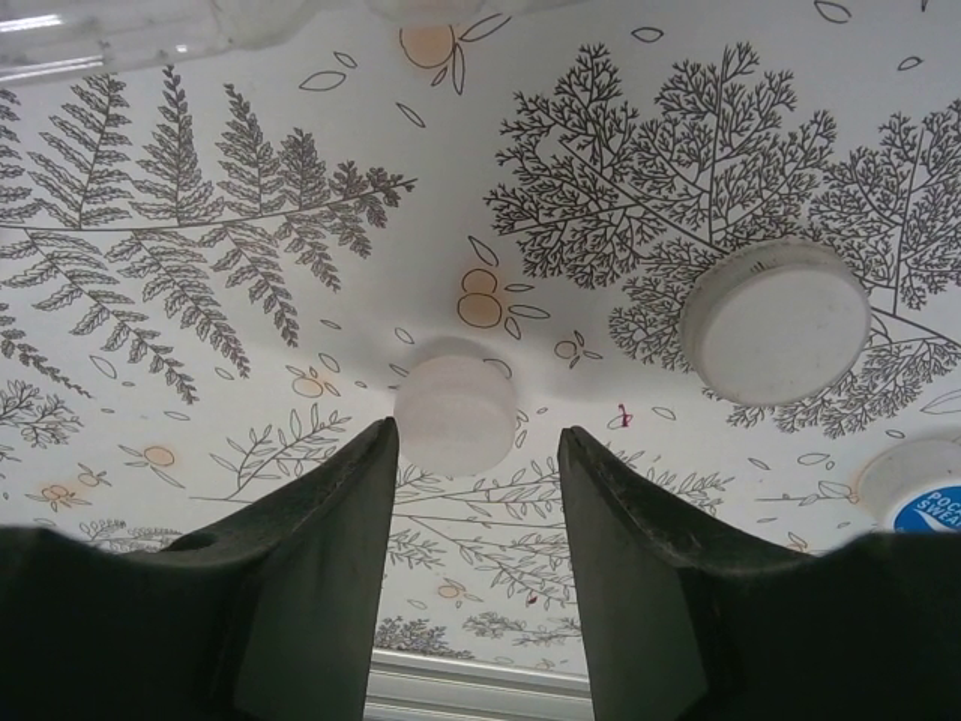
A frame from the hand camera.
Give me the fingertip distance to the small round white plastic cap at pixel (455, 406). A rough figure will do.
roughly 0.01 metres
